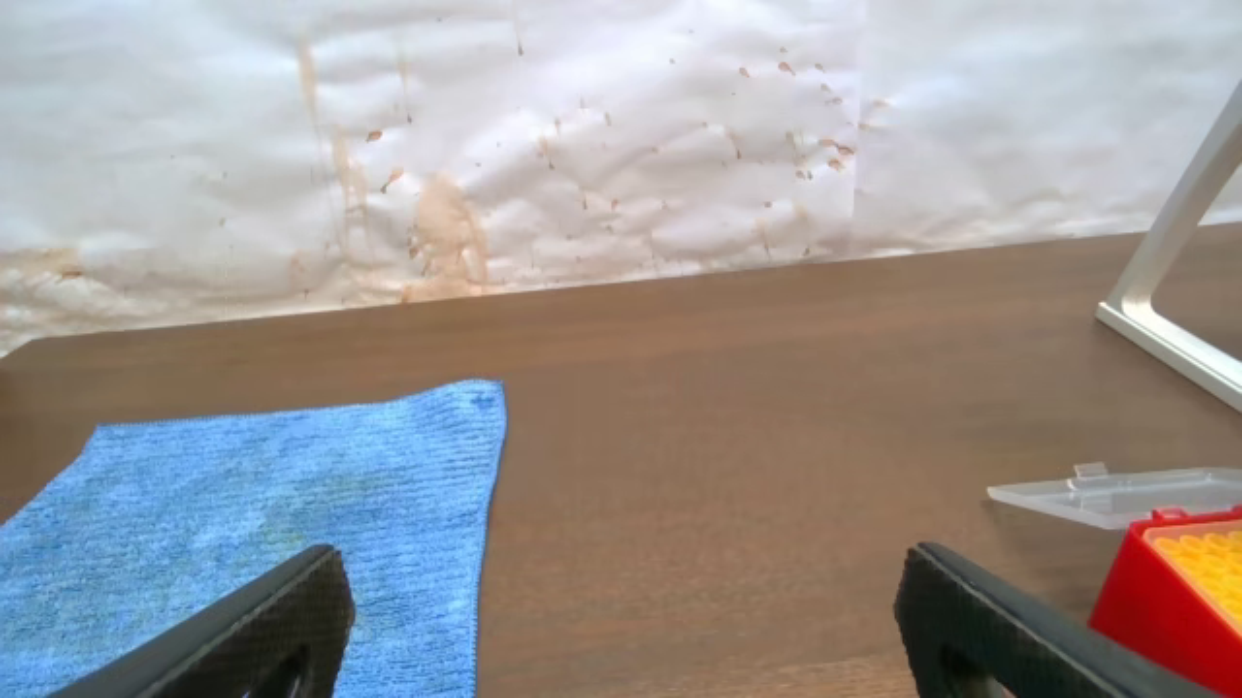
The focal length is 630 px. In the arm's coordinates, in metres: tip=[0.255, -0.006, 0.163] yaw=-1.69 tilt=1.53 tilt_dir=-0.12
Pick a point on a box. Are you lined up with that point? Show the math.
Box: pixel (1184, 584)
Where the gripper would land if it went straight down: below the picture
Gap right in the picture ≈ 0.189 m
Gap up in the picture ≈ 0.097 m
Picture right, in the arm's axes = (cos(yaw), sin(yaw)) = (cos(-1.69), sin(-1.69)) = (-0.119, -0.993)
Picture up, in the arm's axes = (-sin(yaw), cos(yaw)) = (0.993, -0.119)
Move = gap right × picture right + gap up × picture up = 0.189 × (-0.119, -0.993) + 0.097 × (0.993, -0.119) = (0.074, -0.199) m
New position = tip + move = (0.255, -0.006) + (0.074, -0.199) = (0.329, -0.205) m
Length of the move = √(0.074² + (-0.199)²) = 0.212 m
Lined up (within 0.02 m)? 0.212 ≥ 0.02, so no
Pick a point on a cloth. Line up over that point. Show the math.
Cloth: pixel (255, 534)
Where the gripper would land if it went straight down: below the picture
Gap right in the picture ≈ -0.225 m
Gap up in the picture ≈ 0.181 m
Picture right, in the arm's axes = (cos(yaw), sin(yaw)) = (cos(-1.69), sin(-1.69)) = (-0.119, -0.993)
Picture up, in the arm's axes = (-sin(yaw), cos(yaw)) = (0.993, -0.119)
Move = gap right × picture right + gap up × picture up = -0.225 × (-0.119, -0.993) + 0.181 × (0.993, -0.119) = (0.207, 0.202) m
New position = tip + move = (0.255, -0.006) + (0.207, 0.202) = (0.462, 0.196) m
Length of the move = √(0.207² + 0.202²) = 0.289 m
Lined up already (within 0.02 m)? 0.289 ≥ 0.02, so no
